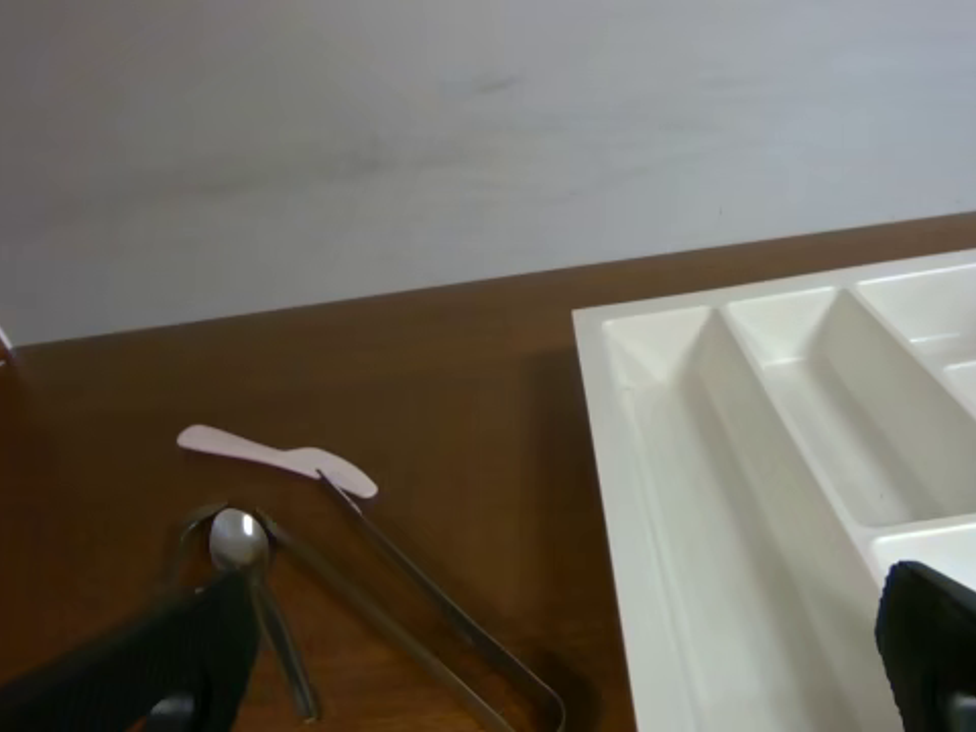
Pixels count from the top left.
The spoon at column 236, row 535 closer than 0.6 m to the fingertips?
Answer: Yep
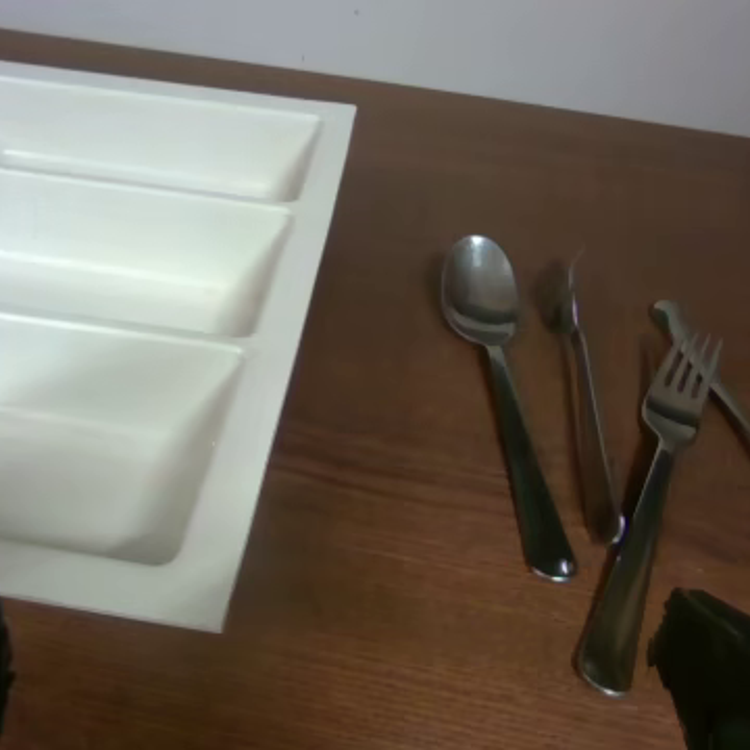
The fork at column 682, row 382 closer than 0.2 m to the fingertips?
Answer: Nope
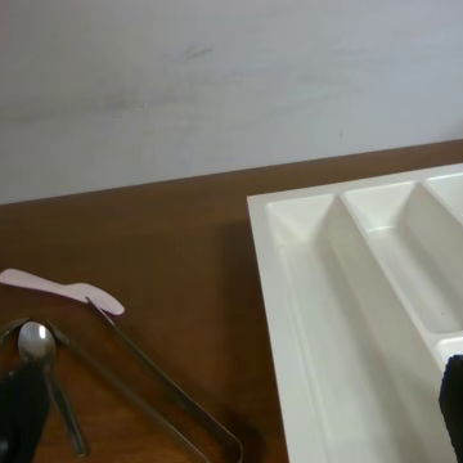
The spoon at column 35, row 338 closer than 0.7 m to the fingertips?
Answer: Yep
